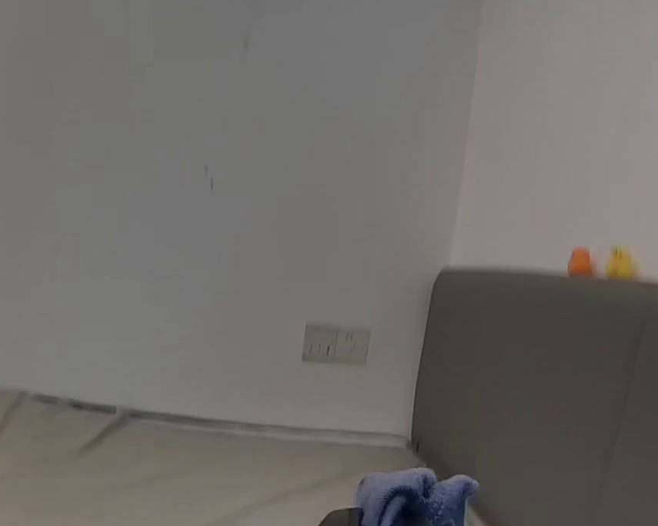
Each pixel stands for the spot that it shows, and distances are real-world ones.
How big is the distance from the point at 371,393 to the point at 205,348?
0.463m

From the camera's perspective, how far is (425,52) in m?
1.184

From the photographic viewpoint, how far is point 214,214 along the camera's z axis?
3.590 ft

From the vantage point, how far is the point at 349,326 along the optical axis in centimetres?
114.5

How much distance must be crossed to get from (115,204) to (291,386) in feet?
2.176

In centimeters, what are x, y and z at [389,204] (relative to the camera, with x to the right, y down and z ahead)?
(15.8, -16.0, 116.3)

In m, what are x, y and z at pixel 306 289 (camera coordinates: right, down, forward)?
(-0.058, 0.068, 1.129)

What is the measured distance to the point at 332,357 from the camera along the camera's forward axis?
1.138 meters

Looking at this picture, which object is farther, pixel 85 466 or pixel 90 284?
pixel 90 284

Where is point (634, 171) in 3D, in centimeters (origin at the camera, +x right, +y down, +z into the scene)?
(47.8, -16.5, 57.9)

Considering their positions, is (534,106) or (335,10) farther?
(335,10)

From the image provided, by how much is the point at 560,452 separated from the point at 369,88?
1.008m

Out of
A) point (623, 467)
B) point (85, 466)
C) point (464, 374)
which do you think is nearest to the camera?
point (623, 467)

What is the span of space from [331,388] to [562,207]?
29.06 inches

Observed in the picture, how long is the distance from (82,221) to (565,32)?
123.6 centimetres

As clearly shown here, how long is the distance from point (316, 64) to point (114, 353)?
36.55 inches

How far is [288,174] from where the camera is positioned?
1124mm

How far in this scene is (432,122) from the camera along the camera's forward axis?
1185 millimetres

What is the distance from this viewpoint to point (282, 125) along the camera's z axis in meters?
1.122

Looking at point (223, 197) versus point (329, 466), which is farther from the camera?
point (223, 197)

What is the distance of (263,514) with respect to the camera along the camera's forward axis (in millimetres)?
681

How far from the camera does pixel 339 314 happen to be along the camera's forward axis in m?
1.143

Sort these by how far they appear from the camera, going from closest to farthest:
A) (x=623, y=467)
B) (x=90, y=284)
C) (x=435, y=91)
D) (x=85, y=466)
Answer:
(x=623, y=467)
(x=85, y=466)
(x=90, y=284)
(x=435, y=91)
